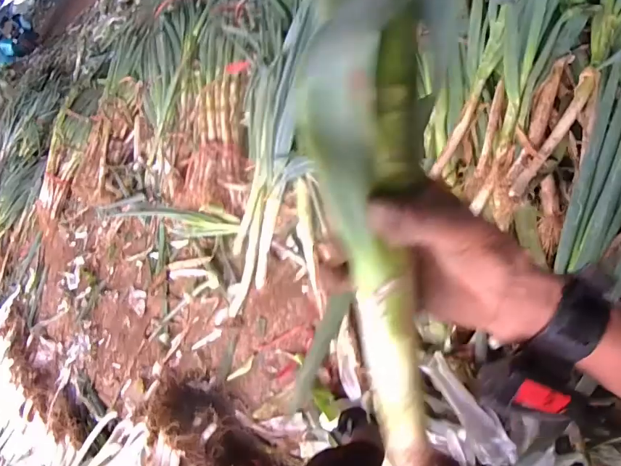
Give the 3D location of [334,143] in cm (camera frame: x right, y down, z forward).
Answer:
(1.1, -4.1, 20.3)

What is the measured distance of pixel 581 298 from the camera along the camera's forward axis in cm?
22.5

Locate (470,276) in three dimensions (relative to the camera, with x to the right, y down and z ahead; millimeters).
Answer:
(87, 25, 235)

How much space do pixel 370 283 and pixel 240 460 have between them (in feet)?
3.241

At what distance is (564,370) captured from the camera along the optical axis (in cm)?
23.6

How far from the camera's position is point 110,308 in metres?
1.708

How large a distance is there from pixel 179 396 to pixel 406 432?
3.742 ft

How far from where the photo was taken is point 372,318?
0.245 m

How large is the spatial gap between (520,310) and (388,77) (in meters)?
0.153

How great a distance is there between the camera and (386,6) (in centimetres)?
16.9

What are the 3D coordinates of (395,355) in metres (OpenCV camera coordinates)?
(0.046, 0.071, 0.249)

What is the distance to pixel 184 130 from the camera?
5.127 ft

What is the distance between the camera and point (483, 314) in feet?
0.804

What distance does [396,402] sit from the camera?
25.9 cm

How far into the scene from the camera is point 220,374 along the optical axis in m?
1.210
